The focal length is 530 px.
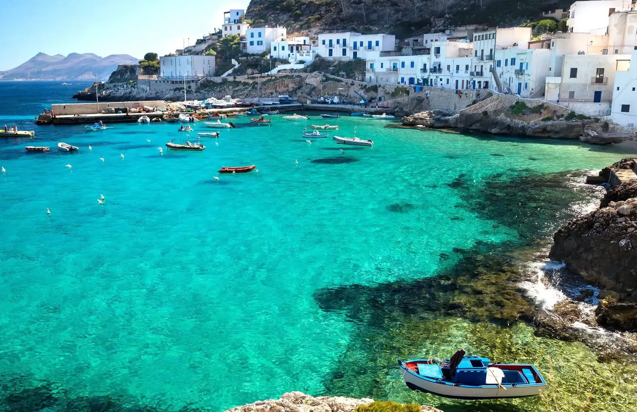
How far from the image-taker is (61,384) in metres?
15.6

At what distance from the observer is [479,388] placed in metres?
14.6

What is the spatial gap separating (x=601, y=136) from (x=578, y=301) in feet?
127

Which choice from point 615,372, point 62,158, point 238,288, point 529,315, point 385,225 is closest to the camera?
point 615,372

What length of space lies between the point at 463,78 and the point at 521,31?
946cm

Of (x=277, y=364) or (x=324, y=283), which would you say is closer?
(x=277, y=364)

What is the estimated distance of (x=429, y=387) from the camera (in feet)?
48.5

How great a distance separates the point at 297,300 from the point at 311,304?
65 cm

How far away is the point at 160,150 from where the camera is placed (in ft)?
185

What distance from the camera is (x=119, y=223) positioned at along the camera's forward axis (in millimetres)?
31746

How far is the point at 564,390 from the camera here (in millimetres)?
15135

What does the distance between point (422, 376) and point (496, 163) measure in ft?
114

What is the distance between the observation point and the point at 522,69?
6139cm

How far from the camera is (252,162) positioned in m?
51.1

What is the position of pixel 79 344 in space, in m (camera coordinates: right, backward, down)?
(-8.05, -17.88, 4.69)

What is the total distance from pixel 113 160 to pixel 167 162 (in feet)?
19.2

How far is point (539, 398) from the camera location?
14946 mm

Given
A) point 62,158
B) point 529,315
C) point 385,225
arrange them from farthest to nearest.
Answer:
1. point 62,158
2. point 385,225
3. point 529,315

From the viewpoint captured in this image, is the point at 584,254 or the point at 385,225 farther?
the point at 385,225

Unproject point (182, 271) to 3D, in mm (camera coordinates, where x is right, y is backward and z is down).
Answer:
(-6210, -24279, 3012)

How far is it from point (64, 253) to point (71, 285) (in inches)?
181

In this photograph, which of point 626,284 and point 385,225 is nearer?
point 626,284

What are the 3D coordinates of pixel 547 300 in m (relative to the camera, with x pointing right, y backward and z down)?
(8.66, -20.32, 3.59)
